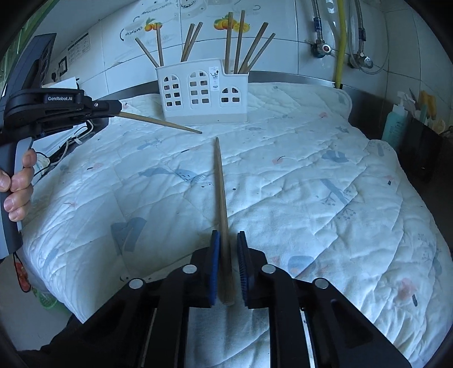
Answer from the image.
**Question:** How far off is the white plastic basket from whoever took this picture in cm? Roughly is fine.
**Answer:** 31 centimeters.

